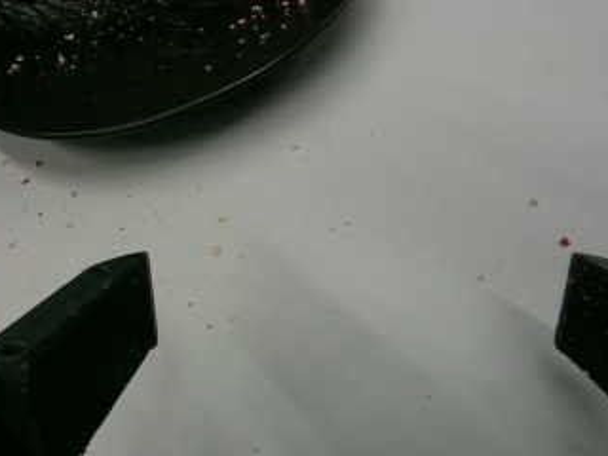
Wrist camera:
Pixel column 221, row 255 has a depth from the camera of 0.14 meters.
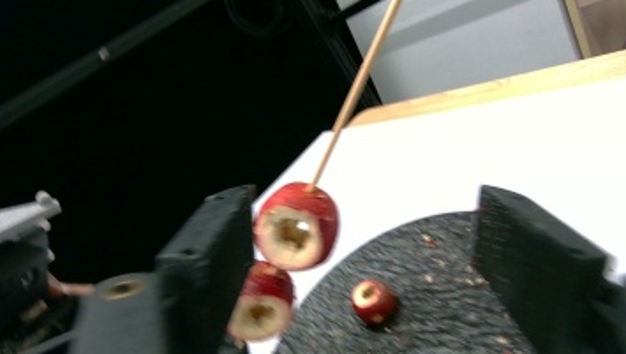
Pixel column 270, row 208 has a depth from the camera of 0.14 meters.
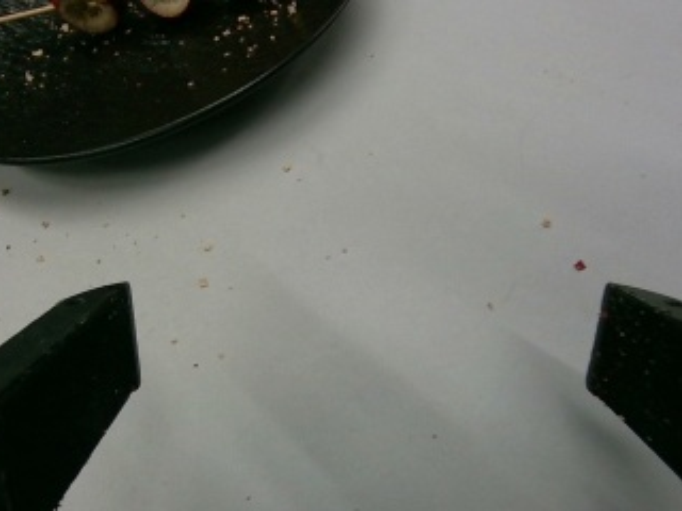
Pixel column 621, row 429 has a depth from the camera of 0.10 meters.
